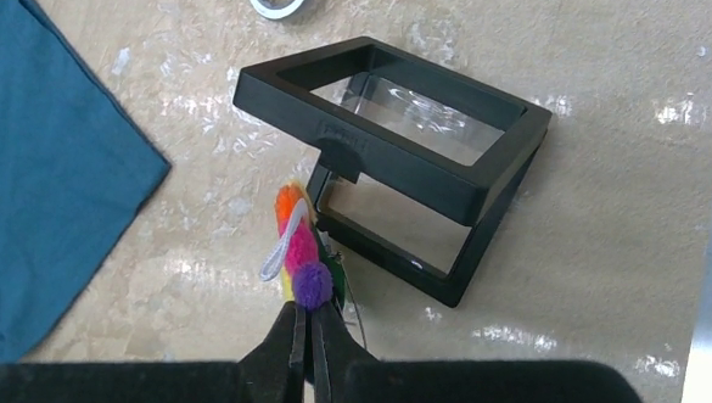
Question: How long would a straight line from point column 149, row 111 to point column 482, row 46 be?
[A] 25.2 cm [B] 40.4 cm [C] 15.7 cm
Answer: C

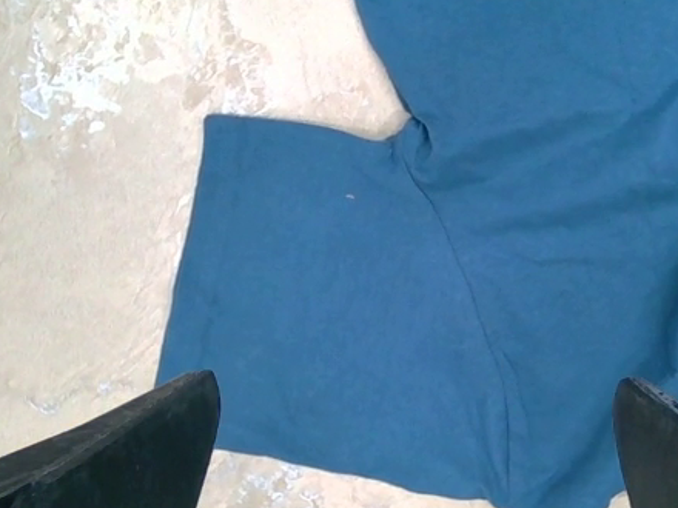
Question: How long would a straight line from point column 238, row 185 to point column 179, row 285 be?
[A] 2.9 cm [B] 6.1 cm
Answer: B

